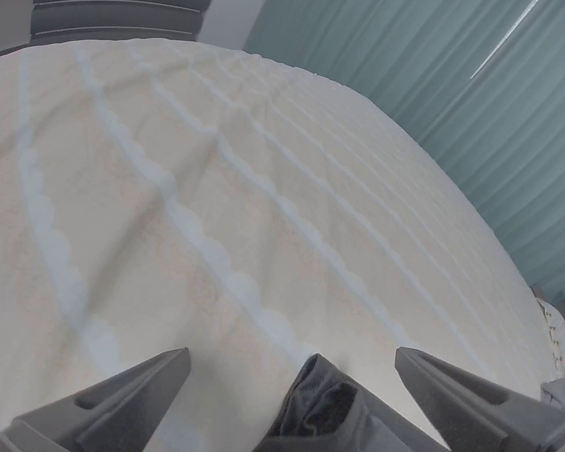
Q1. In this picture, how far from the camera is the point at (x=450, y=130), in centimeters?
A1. 107.7

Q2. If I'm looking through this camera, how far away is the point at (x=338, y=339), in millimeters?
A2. 134

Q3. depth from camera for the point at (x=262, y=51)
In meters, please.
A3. 1.622

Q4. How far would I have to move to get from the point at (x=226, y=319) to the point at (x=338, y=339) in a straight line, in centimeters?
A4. 7.6

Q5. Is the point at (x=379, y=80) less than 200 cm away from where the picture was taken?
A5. Yes.

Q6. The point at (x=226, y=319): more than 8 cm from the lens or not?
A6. Yes.

